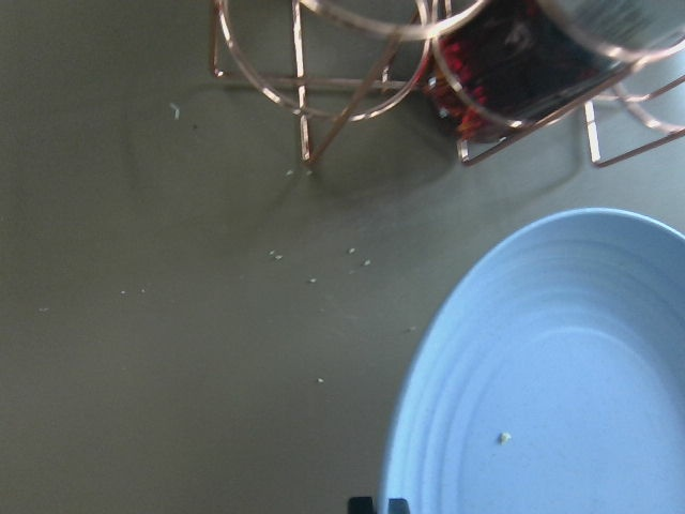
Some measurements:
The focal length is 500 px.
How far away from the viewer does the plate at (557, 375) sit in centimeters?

about 20.9 centimeters

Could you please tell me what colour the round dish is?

The round dish is light blue.

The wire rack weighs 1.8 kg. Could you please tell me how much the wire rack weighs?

The wire rack weighs 1.8 kg.

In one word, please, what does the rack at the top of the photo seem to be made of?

Metal

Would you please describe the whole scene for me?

The photo looks down on a dark, greyish surface scattered with small pale crumbs. A round dish with a ridged rim fills the lower right, and a wire rack holding a container with dark red contents stands along the top.

